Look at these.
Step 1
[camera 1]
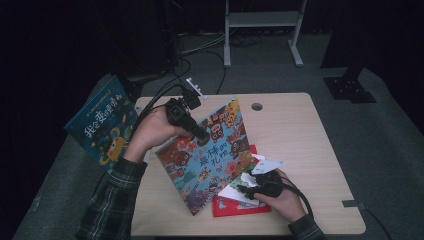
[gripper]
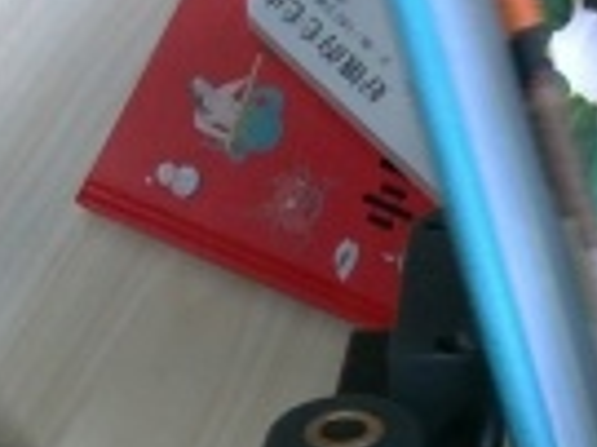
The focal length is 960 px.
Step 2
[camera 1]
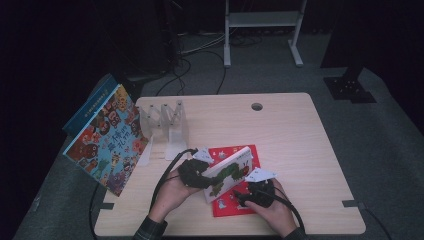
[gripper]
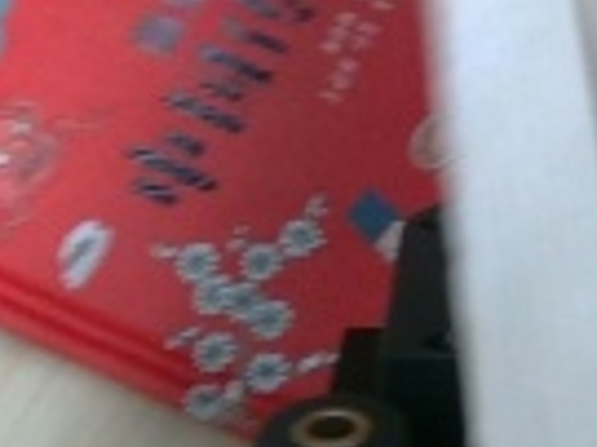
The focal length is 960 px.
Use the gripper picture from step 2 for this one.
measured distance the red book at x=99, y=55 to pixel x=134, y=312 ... 5 cm
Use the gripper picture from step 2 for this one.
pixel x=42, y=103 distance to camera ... 20 cm
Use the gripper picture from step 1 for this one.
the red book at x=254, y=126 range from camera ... 33 cm
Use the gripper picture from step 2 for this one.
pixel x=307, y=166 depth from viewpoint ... 19 cm
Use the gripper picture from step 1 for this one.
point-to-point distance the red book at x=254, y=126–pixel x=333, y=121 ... 3 cm
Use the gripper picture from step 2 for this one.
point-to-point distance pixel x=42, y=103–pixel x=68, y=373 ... 5 cm
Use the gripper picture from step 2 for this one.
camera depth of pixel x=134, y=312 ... 18 cm
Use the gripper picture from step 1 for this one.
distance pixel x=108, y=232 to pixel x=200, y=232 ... 3 cm
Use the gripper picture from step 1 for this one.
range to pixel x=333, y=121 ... 33 cm
